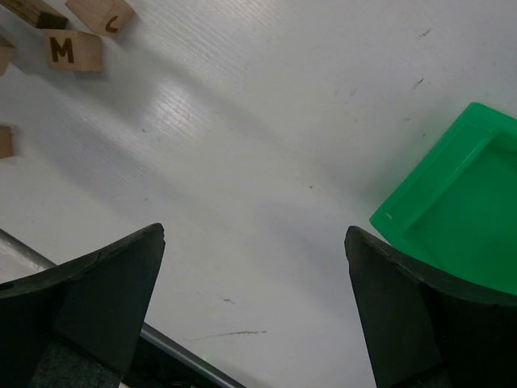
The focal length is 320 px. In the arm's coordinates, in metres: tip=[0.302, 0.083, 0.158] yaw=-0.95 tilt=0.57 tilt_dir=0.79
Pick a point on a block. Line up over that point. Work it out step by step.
Block: pixel (73, 50)
Going straight down, the gripper lands at: (278, 162)
Error right in the picture: about -0.160 m
Error up in the picture: about 0.094 m
Picture right, in the arm's axes = (cos(yaw), sin(yaw)) = (cos(-0.95), sin(-0.95)) = (0.582, -0.813)
Picture up, in the arm's axes = (-sin(yaw), cos(yaw)) = (0.813, 0.582)
Move = error right * picture right + error up * picture up = -0.160 * (0.582, -0.813) + 0.094 * (0.813, 0.582) = (-0.017, 0.185) m
New position = tip + move = (0.302, 0.083) + (-0.017, 0.185) = (0.285, 0.268) m
Distance to move = sqrt((-0.017)^2 + 0.185^2) = 0.186 m
Lined up before moving (within 0.02 m)? 0.186 >= 0.02, so no
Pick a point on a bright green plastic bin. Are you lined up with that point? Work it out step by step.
Bright green plastic bin: pixel (449, 216)
Going straight down, the gripper lands at: (278, 162)
Error right in the picture: about 0.156 m
Error up in the picture: about -0.046 m
Picture right, in the arm's axes = (cos(yaw), sin(yaw)) = (cos(-0.95), sin(-0.95)) = (0.582, -0.813)
Picture up, in the arm's axes = (-sin(yaw), cos(yaw)) = (0.813, 0.582)
Move = error right * picture right + error up * picture up = 0.156 * (0.582, -0.813) + (-0.046) * (0.813, 0.582) = (0.053, -0.154) m
New position = tip + move = (0.302, 0.083) + (0.053, -0.154) = (0.355, -0.071) m
Distance to move = sqrt(0.053^2 + (-0.154)^2) = 0.163 m
Lined up (within 0.02 m)? 0.163 >= 0.02, so no
